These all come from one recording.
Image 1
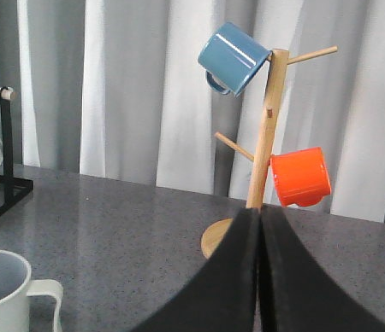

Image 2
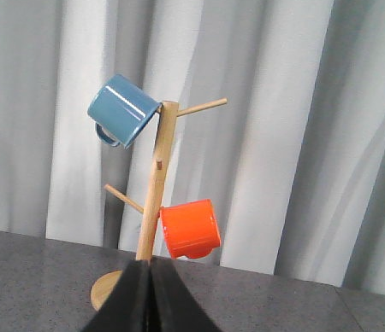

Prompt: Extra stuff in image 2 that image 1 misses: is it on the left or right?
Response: right

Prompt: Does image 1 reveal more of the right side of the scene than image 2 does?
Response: no

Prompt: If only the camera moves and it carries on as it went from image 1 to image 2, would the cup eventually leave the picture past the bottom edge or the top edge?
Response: the bottom edge

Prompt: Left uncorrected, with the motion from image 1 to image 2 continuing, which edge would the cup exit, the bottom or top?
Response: bottom

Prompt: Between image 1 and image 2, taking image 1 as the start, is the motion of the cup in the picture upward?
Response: no

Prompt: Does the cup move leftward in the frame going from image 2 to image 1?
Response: no

